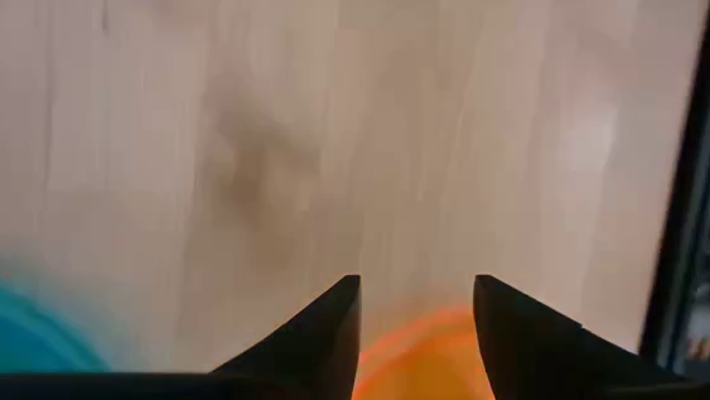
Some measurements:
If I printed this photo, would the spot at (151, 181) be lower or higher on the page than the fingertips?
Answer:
In the photo, the spot at (151, 181) appears higher than the fingertips.
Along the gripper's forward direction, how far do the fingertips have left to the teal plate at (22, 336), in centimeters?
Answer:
About 2.3 centimeters along the axis.
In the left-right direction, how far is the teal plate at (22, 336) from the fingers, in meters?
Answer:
About 0.136 meters to the left.
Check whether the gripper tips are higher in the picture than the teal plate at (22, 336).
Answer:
Yes.
